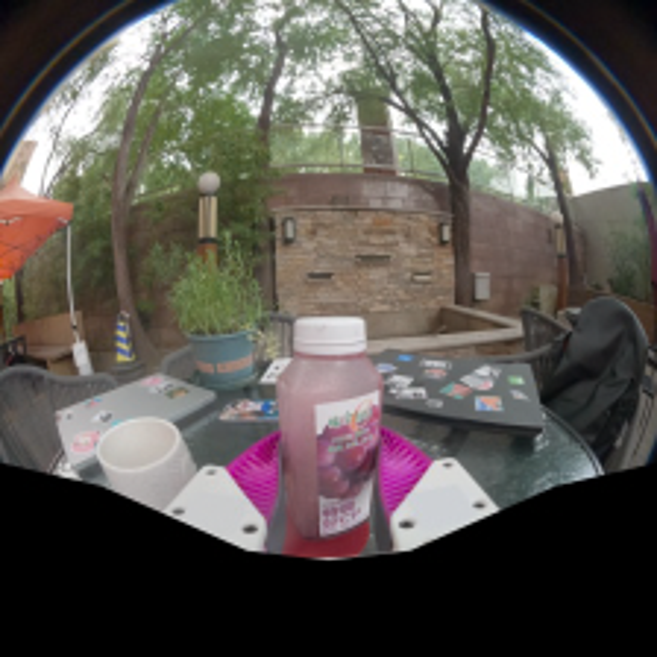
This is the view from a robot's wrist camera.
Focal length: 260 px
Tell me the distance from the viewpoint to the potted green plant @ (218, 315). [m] About 0.458 m.
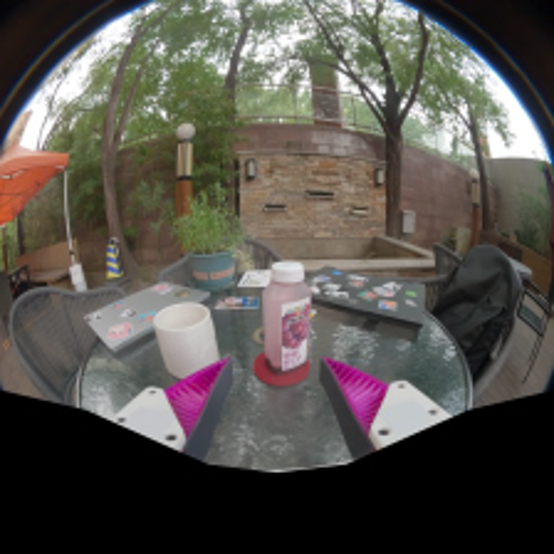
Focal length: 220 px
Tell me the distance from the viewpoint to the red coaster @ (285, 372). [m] About 0.308 m.
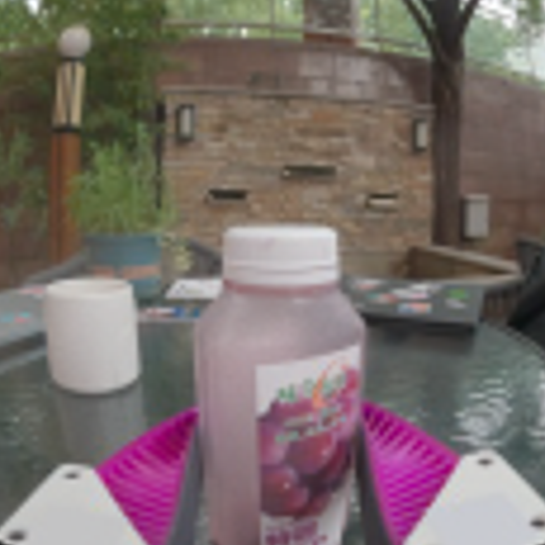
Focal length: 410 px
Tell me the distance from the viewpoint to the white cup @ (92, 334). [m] About 0.340 m.
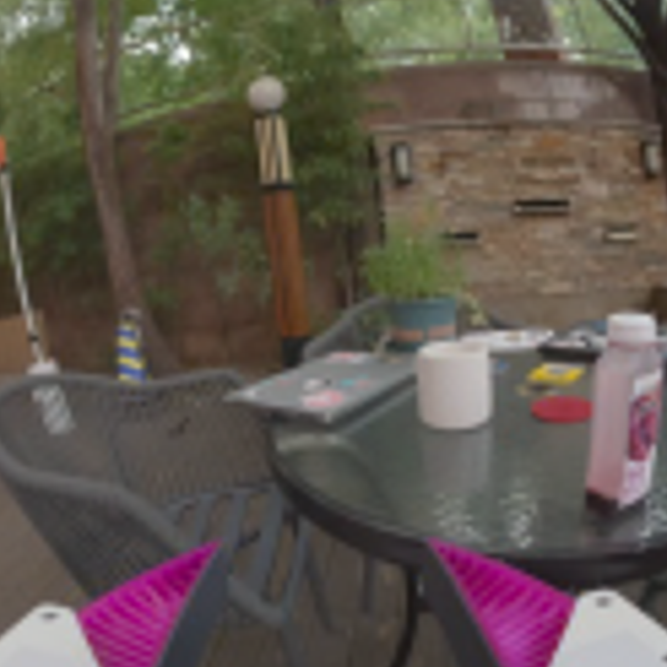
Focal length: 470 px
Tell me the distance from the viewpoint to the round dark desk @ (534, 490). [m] About 0.395 m.
